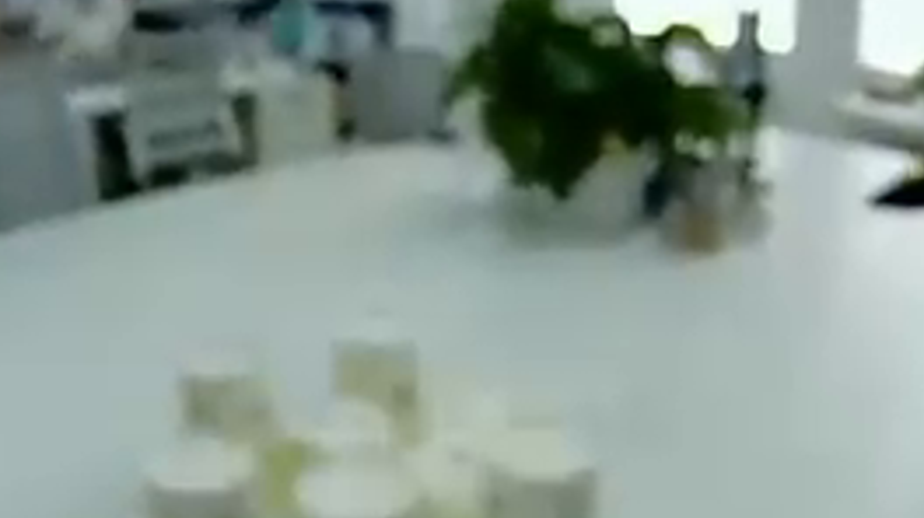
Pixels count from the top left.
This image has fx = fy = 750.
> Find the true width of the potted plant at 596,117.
32cm
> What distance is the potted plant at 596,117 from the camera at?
83cm
